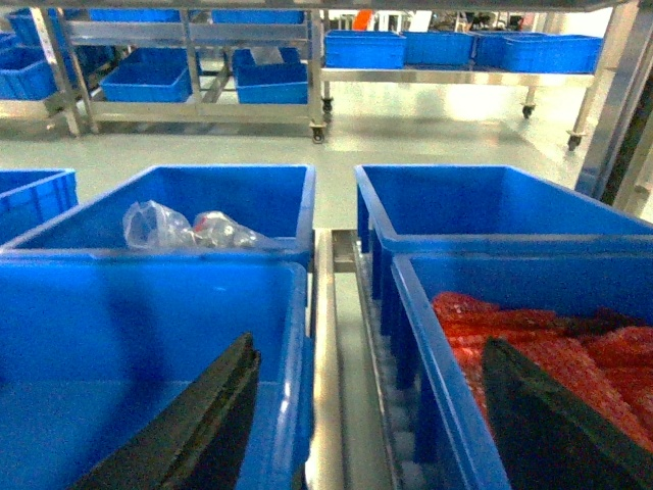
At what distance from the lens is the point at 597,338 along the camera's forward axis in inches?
16.39

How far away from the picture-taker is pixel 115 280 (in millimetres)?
441

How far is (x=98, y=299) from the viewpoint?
45.0cm

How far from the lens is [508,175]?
0.894 meters

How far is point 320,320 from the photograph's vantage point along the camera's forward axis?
640 mm

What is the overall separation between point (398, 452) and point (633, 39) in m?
0.696

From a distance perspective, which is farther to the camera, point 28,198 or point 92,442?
point 28,198

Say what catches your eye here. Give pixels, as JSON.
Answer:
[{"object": "clear plastic bag", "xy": [184, 226]}]

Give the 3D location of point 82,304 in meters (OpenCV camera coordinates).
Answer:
(-0.280, 0.058, 0.452)

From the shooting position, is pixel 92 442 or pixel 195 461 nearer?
pixel 195 461

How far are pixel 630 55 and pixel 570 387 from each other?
573 mm

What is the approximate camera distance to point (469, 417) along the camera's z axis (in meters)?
0.246

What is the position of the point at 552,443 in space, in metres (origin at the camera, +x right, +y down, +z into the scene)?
(0.040, 0.035, 0.075)

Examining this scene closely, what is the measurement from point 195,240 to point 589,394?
1.975 ft

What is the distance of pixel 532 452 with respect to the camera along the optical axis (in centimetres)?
8.1

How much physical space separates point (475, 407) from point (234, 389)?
0.212 m

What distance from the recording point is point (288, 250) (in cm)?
46.1

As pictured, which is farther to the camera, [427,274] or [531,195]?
[531,195]
